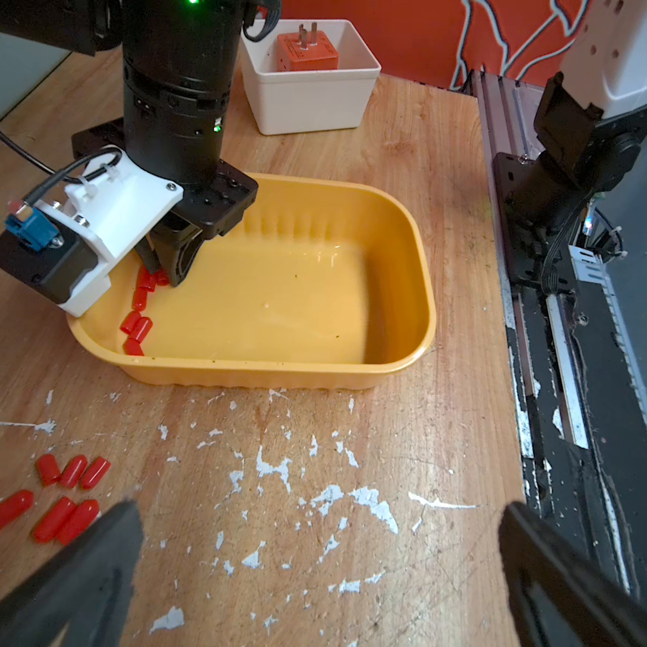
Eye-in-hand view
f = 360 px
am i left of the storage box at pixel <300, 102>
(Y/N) N.
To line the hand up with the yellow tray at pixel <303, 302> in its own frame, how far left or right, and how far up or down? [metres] left: 0.009, down: 0.050
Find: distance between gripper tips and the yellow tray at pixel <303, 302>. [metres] 0.238
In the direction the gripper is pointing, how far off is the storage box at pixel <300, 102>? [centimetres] 40.9
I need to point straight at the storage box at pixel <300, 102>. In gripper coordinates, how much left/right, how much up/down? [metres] left: 0.016, up: 0.102
